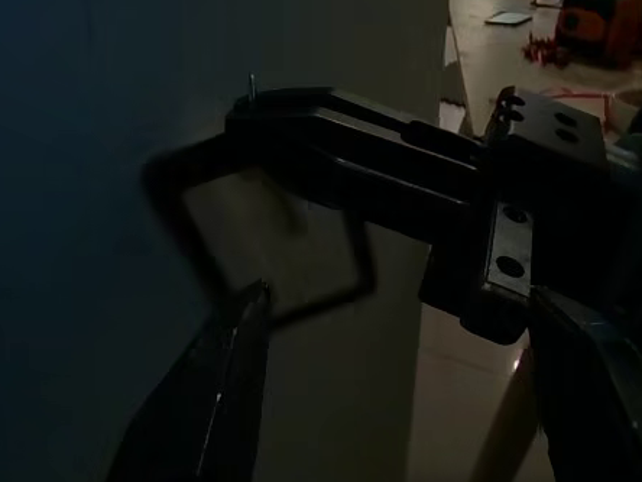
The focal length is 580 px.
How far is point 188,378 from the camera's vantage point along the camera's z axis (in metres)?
0.081

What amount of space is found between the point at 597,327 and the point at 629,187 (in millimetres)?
56

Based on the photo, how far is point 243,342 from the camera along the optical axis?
0.299ft

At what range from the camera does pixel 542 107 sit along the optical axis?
0.151m

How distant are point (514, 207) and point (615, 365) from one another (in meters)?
0.059

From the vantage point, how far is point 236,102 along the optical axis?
6.73 inches

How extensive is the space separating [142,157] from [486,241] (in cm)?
9.2

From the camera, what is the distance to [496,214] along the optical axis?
0.124m

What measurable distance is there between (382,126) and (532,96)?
0.044 metres

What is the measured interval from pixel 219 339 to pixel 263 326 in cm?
1.5

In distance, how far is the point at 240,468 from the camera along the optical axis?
8.4 centimetres

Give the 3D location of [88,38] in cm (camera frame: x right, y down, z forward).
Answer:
(-5.5, -4.8, 13.9)

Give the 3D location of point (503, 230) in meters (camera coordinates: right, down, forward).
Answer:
(0.038, -0.002, 0.119)

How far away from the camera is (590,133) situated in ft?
0.468

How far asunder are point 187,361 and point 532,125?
0.100 metres

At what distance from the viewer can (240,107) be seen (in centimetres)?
16.8

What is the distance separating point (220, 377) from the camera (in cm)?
8.1

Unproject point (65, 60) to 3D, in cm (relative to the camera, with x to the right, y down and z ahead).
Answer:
(-5.9, -4.2, 13.5)
